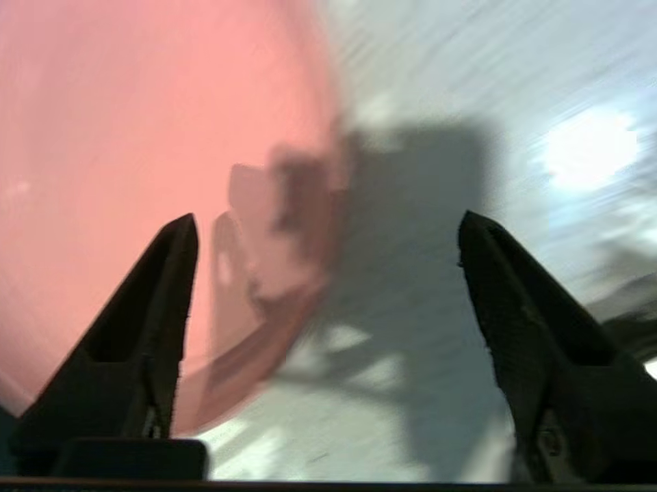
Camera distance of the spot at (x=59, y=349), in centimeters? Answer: 20.3 cm
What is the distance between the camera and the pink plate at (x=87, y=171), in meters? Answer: 0.184 m
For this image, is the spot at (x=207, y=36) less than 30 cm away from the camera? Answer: yes
